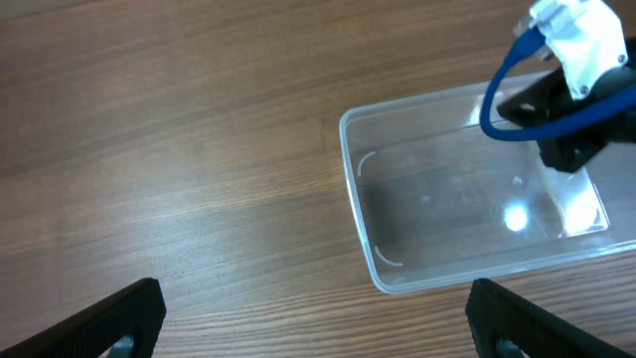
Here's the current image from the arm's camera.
Question: Please tell me the depth of the container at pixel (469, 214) as seen from the camera.
Answer: Its depth is about 39.6 cm.

Question: Where does the container sit laterally compared with the fingertips?
Answer: Just about 18.6 cm right.

